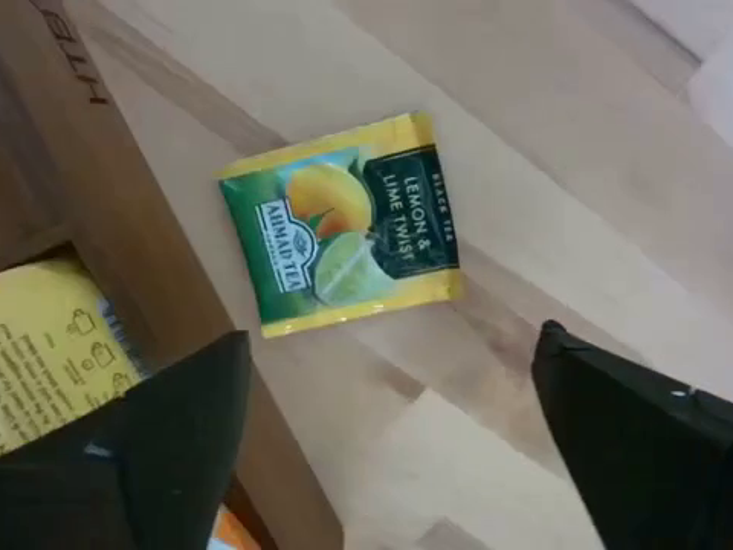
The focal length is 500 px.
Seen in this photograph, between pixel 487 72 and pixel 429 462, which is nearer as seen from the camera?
pixel 487 72

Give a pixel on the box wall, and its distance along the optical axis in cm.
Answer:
[100,168], 14.8 cm

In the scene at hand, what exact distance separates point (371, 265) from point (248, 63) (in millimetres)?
81

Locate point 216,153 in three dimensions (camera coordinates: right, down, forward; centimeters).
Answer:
(-5.3, -4.3, 17.3)

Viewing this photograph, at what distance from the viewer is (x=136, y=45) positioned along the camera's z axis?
0.539ft

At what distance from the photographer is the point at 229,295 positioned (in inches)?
7.39

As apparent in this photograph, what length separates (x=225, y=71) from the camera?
0.166 m

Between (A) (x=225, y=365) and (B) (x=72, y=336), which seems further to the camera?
(B) (x=72, y=336)

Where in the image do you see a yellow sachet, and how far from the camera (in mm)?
(0, 359), 116 mm

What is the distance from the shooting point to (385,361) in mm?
194

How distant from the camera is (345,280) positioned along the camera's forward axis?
18.4 cm

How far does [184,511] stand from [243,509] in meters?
0.088

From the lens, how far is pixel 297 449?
0.662 ft

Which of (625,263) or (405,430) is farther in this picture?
(405,430)

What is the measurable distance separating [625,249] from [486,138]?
0.211ft

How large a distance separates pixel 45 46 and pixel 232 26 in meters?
0.056

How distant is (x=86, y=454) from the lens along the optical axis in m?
0.057

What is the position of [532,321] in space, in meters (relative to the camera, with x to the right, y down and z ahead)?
(0.062, 0.017, 0.188)

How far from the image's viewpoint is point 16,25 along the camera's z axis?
0.136 meters
